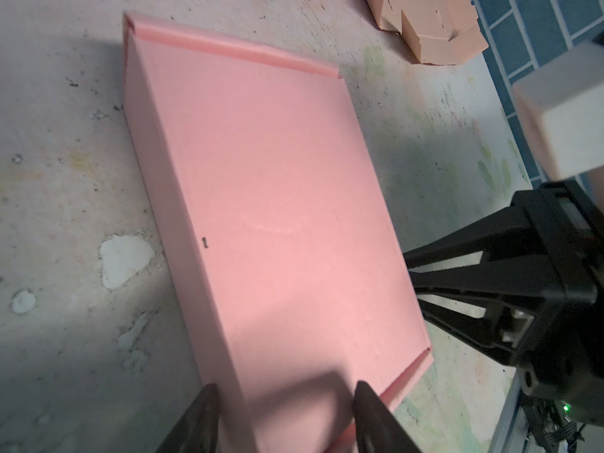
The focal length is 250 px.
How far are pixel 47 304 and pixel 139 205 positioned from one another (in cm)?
4.6

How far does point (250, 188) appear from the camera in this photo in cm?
9.5

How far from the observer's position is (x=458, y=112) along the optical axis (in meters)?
0.364

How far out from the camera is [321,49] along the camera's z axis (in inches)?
8.49

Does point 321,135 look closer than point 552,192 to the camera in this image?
Yes

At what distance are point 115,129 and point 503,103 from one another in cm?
68.3

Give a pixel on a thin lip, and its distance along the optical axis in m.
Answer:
(412, 370), 0.119 m

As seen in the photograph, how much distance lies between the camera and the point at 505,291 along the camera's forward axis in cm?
12.0

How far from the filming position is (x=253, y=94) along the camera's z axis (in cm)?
10.9

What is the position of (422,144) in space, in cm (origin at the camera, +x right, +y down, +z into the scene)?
(12.4, -7.8, 28.1)

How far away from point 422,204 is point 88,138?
25.2 cm

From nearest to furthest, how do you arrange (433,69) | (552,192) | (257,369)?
(257,369), (552,192), (433,69)

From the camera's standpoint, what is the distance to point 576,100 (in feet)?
0.285

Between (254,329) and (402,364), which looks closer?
(254,329)

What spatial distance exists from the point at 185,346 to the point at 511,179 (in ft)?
1.722

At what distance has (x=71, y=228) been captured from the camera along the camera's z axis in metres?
0.091

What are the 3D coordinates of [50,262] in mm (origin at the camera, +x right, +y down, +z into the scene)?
(-91, 12, 84)

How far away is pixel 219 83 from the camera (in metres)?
0.100
